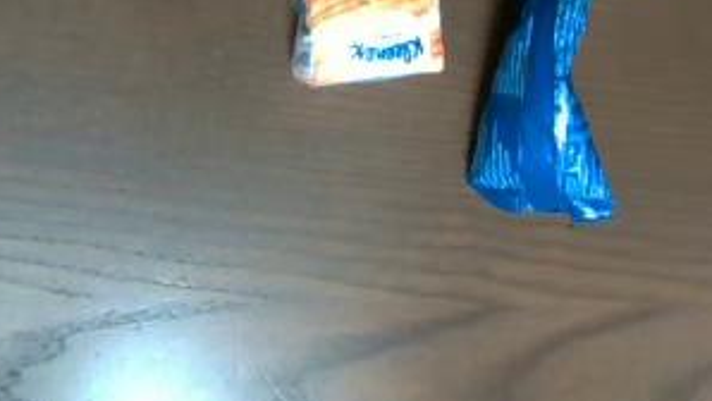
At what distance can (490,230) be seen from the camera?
0.34 m

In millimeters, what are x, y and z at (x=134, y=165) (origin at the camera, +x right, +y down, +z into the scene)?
(-85, -14, 298)

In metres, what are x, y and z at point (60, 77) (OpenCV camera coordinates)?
(-0.110, -0.046, 0.285)

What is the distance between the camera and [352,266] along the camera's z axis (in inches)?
13.01

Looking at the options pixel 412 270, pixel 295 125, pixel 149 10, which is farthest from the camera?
pixel 412 270

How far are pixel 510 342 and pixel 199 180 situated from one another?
0.520 feet

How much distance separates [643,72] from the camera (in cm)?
35.0

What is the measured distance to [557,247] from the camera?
1.164 ft

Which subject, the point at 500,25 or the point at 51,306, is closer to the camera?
the point at 51,306

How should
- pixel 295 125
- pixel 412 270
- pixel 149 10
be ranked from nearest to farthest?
pixel 149 10, pixel 295 125, pixel 412 270

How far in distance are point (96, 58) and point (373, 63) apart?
0.341ft

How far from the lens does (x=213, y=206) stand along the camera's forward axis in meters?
0.31

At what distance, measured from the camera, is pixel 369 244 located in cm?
33.1

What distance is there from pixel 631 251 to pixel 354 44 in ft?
0.58

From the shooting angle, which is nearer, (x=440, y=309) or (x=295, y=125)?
(x=295, y=125)

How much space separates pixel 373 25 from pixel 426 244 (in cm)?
10.6

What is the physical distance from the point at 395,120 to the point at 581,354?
0.14 m

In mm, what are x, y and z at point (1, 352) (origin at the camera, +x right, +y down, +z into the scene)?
(-136, 58, 299)

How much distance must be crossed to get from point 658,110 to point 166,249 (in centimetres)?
22.7

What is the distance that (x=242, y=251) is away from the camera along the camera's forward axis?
0.32 m

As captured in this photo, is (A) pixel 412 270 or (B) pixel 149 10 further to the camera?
(A) pixel 412 270

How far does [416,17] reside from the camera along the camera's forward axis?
278 millimetres

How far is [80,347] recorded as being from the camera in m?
0.31
